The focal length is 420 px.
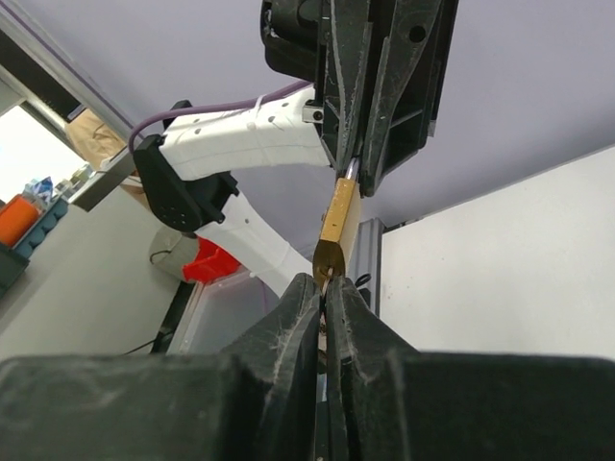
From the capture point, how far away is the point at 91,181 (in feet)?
3.249

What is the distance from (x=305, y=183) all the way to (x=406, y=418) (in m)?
0.836

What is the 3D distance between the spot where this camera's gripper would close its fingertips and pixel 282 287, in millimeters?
450

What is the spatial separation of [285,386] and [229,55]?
72.0 centimetres

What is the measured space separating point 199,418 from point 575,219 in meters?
0.695

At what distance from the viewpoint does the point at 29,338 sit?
206.8 cm

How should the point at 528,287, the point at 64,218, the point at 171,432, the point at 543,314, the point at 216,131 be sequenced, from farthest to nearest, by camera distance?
1. the point at 64,218
2. the point at 528,287
3. the point at 543,314
4. the point at 216,131
5. the point at 171,432

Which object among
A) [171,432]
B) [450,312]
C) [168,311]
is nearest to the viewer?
[171,432]

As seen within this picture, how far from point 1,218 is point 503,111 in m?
2.439

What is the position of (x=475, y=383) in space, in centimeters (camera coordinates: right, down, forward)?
(1.3, 1.2, 3.1)

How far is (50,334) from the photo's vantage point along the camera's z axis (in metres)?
2.146

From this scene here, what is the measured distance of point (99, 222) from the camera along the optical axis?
2569mm

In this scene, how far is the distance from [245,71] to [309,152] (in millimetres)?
384

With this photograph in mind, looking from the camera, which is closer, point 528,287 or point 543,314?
point 543,314

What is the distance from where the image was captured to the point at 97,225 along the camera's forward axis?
2555mm

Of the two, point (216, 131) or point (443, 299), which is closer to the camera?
point (216, 131)

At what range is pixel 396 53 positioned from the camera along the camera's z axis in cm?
19.1

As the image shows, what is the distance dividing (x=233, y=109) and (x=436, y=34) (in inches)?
10.01

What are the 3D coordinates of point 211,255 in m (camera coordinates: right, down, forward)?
(-0.267, 0.071, 1.184)

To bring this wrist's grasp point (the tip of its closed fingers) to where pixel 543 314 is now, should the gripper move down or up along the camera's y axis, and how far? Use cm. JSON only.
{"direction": "down", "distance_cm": 9.4}

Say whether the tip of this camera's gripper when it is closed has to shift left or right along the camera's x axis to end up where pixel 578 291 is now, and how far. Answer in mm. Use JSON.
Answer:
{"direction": "right", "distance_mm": 349}

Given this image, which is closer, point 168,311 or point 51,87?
point 51,87

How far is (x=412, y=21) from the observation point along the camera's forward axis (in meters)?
0.191

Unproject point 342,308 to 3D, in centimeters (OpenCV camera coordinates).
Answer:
(0.9, 1.9, 10.1)

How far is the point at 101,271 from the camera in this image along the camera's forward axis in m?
2.463

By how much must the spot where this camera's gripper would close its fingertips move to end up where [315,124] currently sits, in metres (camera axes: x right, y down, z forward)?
(0.001, -0.110, 0.213)

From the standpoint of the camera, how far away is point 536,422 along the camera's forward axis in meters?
0.029
